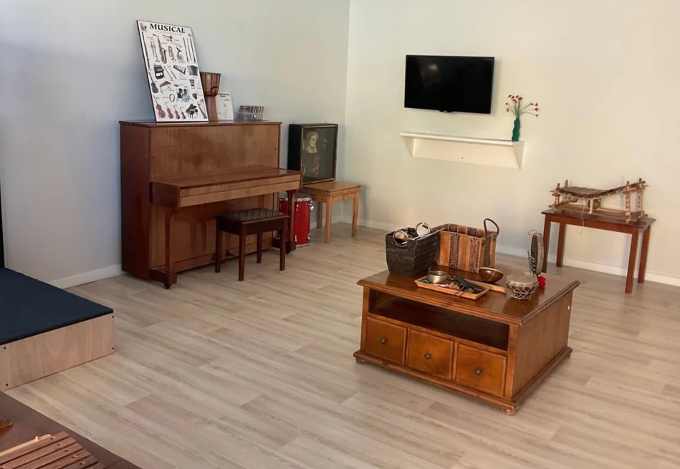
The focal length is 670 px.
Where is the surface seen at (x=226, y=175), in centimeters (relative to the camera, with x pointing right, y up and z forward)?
(-86, 44, 503)

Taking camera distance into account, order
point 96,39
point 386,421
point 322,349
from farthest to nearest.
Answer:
point 96,39
point 322,349
point 386,421

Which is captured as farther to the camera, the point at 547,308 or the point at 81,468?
the point at 547,308

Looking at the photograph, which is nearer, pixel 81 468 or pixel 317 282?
pixel 81 468

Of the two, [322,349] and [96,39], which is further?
[96,39]

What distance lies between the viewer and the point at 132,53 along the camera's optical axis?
4.69m

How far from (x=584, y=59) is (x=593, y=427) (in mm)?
3519

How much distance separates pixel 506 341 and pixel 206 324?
5.87ft

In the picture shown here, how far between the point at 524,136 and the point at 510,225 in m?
0.81

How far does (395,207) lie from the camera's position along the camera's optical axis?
6.78 m

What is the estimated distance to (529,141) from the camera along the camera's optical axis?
19.3ft

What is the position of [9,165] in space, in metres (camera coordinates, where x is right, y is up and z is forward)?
(-2.03, 0.42, 4.10)

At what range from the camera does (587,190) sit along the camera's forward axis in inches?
216

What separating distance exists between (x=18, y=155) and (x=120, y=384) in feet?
5.89

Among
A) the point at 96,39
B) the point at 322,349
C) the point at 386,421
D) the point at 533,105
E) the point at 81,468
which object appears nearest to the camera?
the point at 81,468

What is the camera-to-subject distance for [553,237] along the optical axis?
5890 mm

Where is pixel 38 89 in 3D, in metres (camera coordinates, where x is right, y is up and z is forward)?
(-1.88, 0.90, 4.17)

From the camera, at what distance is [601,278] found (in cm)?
545

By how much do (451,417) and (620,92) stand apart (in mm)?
3537

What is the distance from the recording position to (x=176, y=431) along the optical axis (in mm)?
2795

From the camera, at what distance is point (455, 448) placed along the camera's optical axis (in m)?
2.77

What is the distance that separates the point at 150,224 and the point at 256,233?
2.48 ft

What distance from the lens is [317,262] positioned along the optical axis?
5.54 meters
